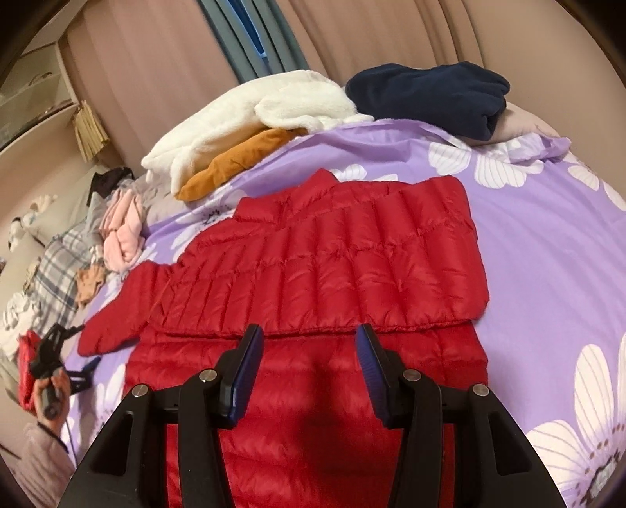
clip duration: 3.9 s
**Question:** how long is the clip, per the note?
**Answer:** 3.9 s

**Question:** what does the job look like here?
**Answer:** Folding a jacket on a bed

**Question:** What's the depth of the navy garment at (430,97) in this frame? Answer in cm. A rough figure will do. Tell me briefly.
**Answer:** The depth is 30 cm.

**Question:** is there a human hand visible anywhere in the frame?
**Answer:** Yes, at the left edge

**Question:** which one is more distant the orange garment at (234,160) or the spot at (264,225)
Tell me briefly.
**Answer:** the orange garment at (234,160)

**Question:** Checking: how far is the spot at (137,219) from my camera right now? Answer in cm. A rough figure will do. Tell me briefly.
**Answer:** 59 cm from the camera.

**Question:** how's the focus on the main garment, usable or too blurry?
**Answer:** It's usable, with the quilted stitching lines clearly visible.

